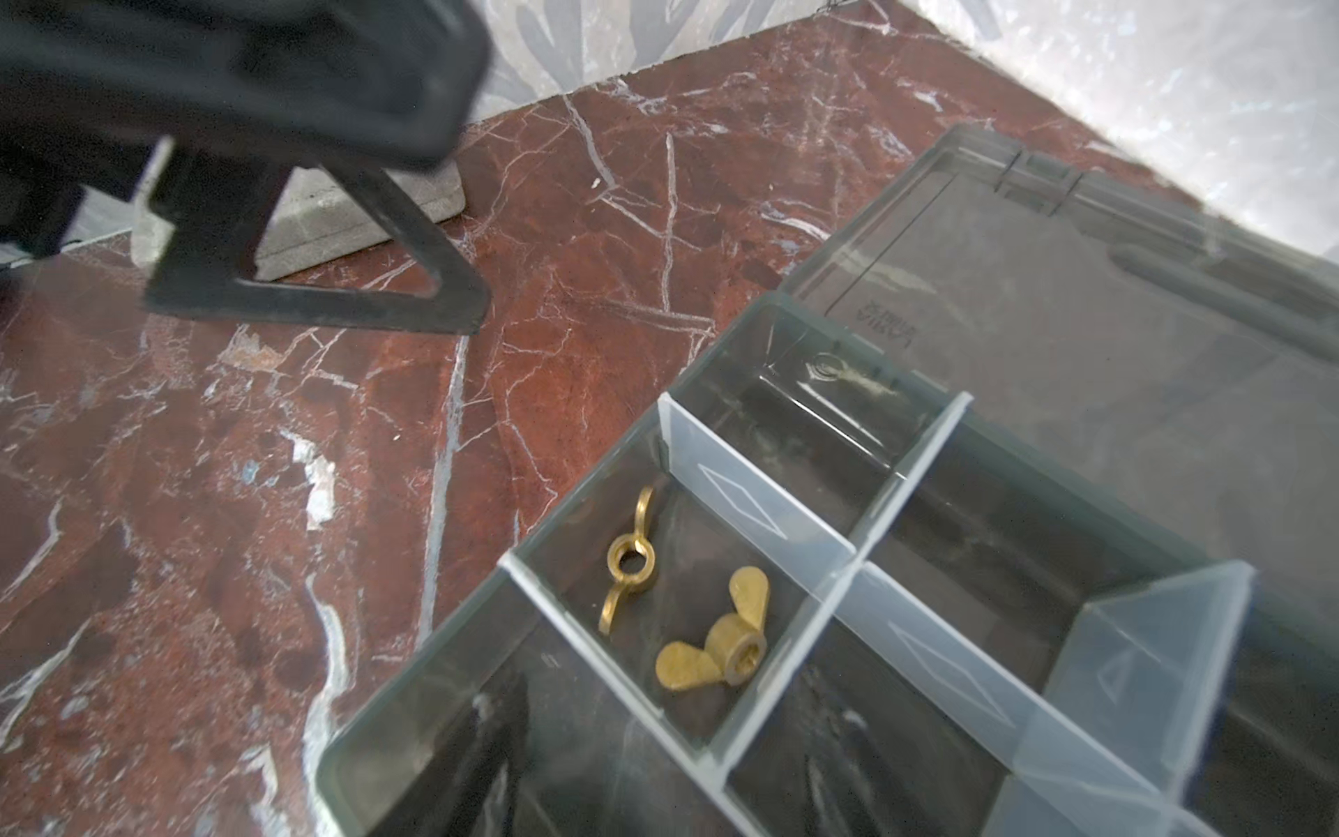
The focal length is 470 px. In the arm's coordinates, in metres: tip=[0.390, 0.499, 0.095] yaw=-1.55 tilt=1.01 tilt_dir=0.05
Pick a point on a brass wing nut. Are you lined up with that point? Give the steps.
Brass wing nut: at (690, 667)
Spot straight below the gripper: (651, 697)
Offset right in the image: about 0.011 m
Offset up in the image: about 0.010 m
Image right, in the arm's axes = (cos(yaw), sin(yaw)) = (cos(-1.55), sin(-1.55)) = (0.021, -1.000)
Image up, in the arm's axes = (-sin(yaw), cos(yaw)) = (1.000, 0.021)
Move = offset right * image right + offset up * image up = 0.011 * (0.021, -1.000) + 0.010 * (1.000, 0.021) = (0.010, -0.011) m
Target = tip + move = (0.390, 0.499) + (0.010, -0.011) = (0.400, 0.488) m
Length of the move = sqrt(0.010^2 + (-0.011)^2) = 0.015 m
Lined up (within 0.02 m)? 0.015 < 0.02, so yes
